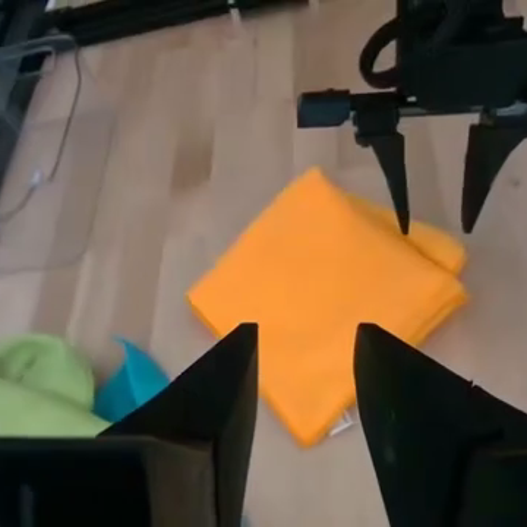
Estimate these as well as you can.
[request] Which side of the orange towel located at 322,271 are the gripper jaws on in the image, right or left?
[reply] left
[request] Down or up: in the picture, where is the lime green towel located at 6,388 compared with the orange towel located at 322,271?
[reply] down
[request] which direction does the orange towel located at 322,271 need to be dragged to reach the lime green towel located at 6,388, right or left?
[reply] left
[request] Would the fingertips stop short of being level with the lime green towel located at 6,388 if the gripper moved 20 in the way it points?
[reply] no
